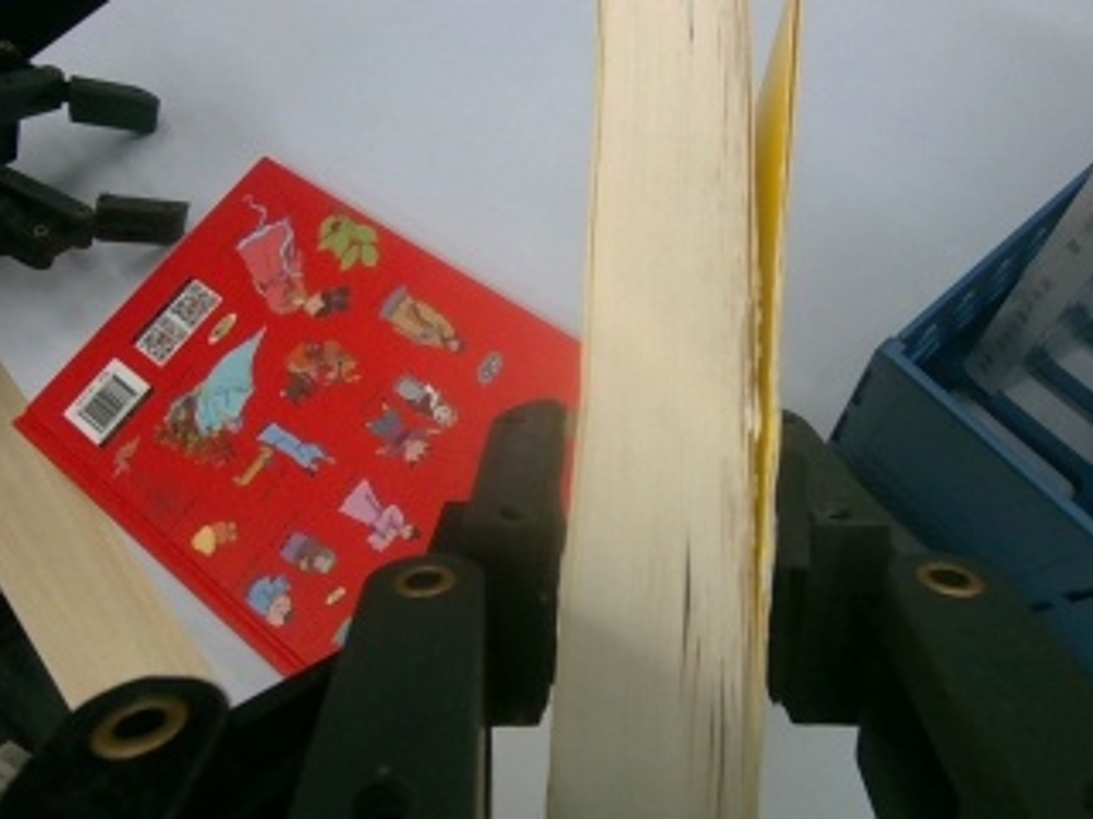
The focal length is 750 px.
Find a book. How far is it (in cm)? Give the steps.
Pixel: (264, 418)
Endpoints: (158, 555), (436, 259)
Size in the image = √((436 − 158)² + (555 − 259)²) = 406 px
Physical size ≈ 17.3 cm
Distance = focal length × physical size ÷ size in the image = 750 × 17.3 ÷ 406 = 32.0 cm
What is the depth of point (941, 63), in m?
0.35
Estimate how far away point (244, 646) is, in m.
0.30
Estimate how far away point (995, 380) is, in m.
0.28
